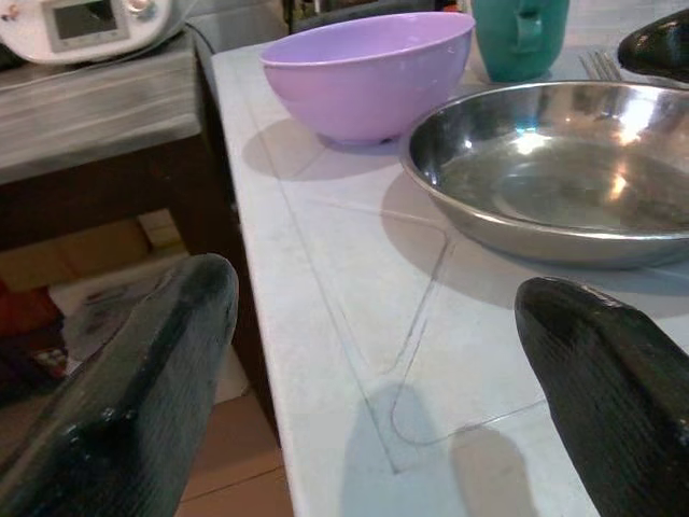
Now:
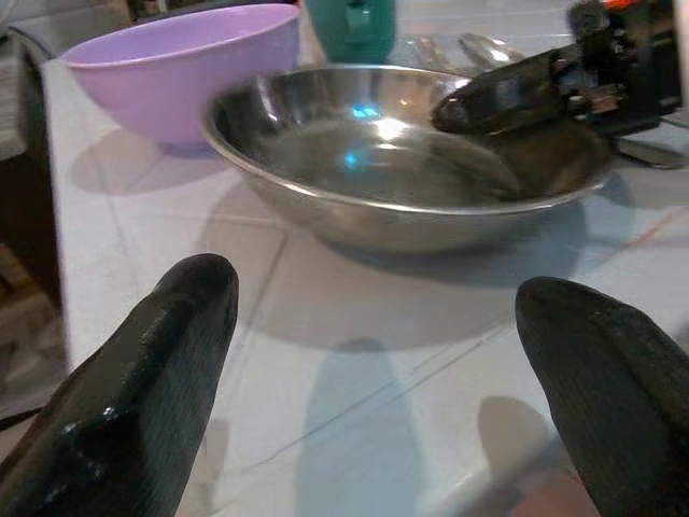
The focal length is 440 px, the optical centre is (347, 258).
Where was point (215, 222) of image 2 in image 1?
[381, 216]
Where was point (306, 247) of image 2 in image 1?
[469, 250]
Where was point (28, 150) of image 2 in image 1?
[202, 131]
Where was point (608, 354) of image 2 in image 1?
on the gripper
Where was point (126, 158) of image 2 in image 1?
[291, 147]
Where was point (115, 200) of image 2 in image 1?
[285, 185]
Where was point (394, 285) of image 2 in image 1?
hidden
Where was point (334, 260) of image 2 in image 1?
[498, 266]
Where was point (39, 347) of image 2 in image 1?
hidden
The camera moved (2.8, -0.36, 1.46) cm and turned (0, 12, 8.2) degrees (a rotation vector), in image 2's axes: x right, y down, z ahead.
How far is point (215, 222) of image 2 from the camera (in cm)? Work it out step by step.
Same point in image 1: (381, 216)
Lens distortion: small
Corrected for the turn = (381, 216) rotated by (0, -12, -8.2) degrees = (282, 218)
Shift in x = 282 - 215 = 67 px
Pixels from centre = 282 - 347 = -65 px
Depth = (focal length * move right - pixels from centre * move ahead) / shift = (440 * 2.8 - (-65) * 1.46) / 67 = (1232 - (-94.9)) / 67 = 1326.9 / 67 = 19.8 cm
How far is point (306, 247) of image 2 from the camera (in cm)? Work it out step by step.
Same point in image 1: (469, 250)
Lens distortion: small
Corrected for the turn = (469, 250) rotated by (0, -12, -8.2) degrees = (372, 240)
Shift in x = 372 - 306 = 66 px
Pixels from centre = 372 - 347 = 25 px
Depth = (focal length * move right - pixels from centre * move ahead) / shift = (440 * 2.8 - 25 * 1.46) / 66 = (1232 - 36.5) / 66 = 1195.5 / 66 = 18.1 cm
